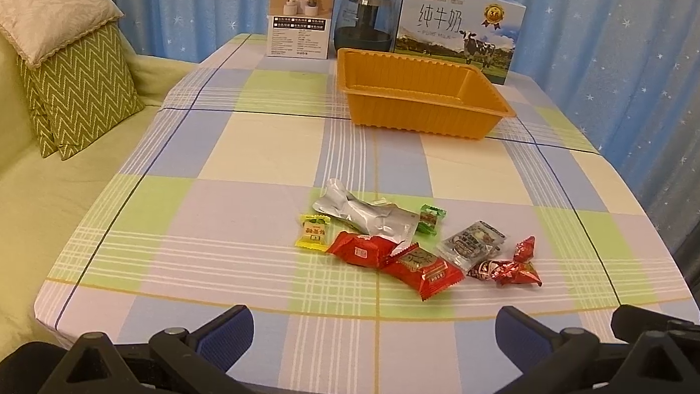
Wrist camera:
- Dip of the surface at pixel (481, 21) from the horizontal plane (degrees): 87
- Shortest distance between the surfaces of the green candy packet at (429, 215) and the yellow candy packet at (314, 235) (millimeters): 98
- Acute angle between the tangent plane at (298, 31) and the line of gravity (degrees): 2
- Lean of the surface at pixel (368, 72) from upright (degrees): 9
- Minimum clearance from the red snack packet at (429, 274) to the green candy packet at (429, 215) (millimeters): 42
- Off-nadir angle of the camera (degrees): 50
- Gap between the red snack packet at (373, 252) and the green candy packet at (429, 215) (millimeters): 52
